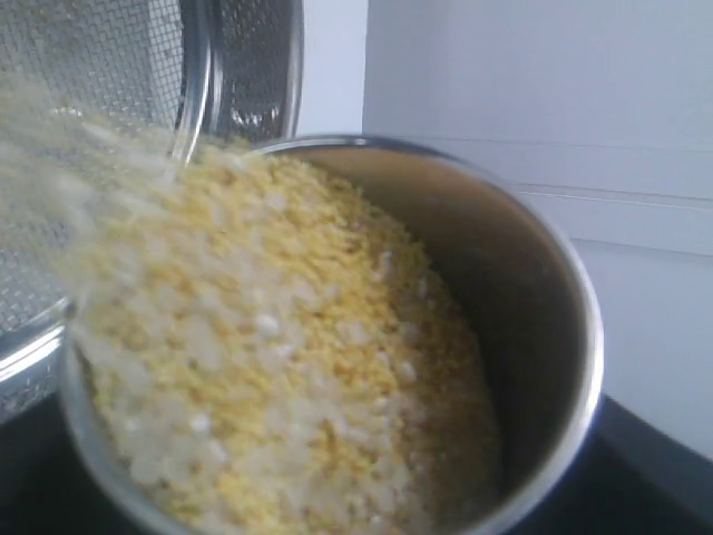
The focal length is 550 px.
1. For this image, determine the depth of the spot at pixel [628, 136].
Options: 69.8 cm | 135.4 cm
69.8 cm
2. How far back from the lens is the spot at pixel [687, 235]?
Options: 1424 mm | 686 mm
686 mm
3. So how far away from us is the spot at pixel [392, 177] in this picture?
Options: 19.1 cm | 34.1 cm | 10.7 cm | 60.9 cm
10.7 cm
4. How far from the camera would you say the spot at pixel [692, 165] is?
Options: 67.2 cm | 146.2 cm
67.2 cm
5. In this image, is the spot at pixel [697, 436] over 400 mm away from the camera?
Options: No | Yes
Yes
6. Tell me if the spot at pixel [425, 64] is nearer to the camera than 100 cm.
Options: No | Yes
Yes
